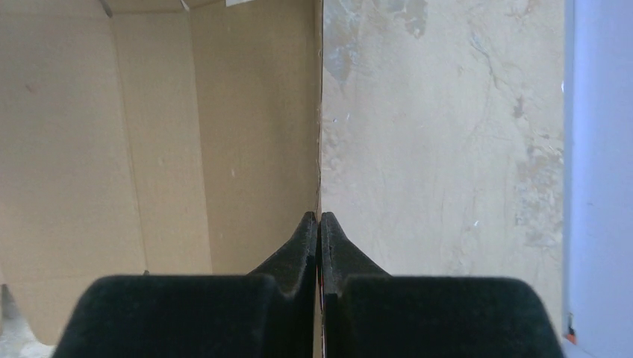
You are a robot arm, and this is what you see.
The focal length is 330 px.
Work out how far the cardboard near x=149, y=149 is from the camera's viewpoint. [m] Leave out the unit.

0.227

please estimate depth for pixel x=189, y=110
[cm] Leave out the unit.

22.7

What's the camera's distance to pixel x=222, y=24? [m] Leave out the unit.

0.219

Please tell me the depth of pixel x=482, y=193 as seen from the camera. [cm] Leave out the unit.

36.5

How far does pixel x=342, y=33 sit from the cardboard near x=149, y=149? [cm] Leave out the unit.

17.4

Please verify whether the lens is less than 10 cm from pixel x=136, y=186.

No

